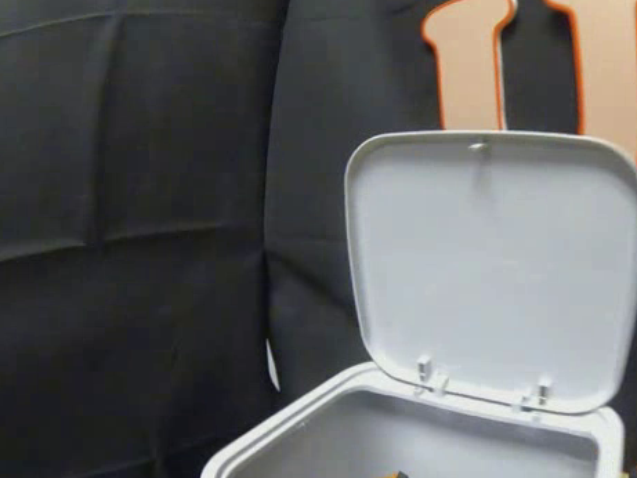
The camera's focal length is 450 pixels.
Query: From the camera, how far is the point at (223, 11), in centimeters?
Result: 62.7 centimeters
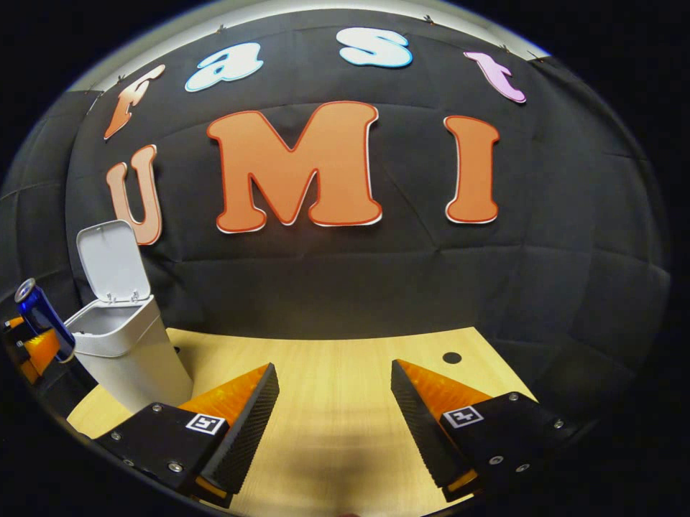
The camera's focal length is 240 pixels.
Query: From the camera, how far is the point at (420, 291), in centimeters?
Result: 59.0 centimeters
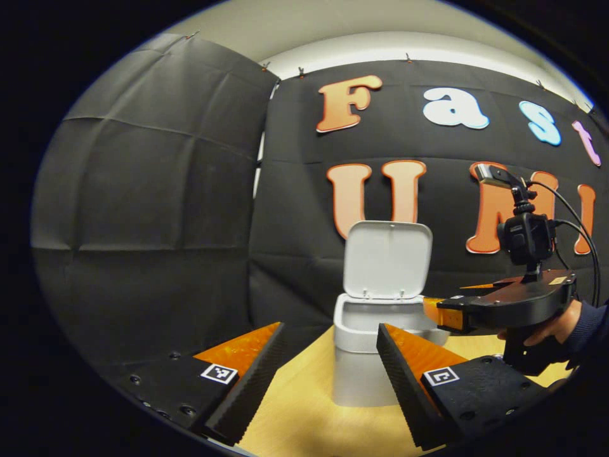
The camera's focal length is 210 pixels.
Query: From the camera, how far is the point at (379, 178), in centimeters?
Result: 66.0 centimeters
